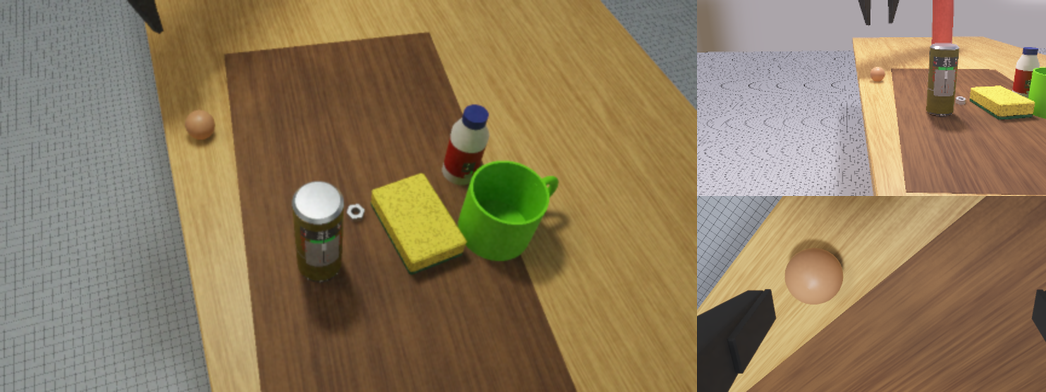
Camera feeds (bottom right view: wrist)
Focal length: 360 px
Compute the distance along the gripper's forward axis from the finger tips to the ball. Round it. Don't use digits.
Eleven centimetres
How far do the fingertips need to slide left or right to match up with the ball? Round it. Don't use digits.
Left by six centimetres
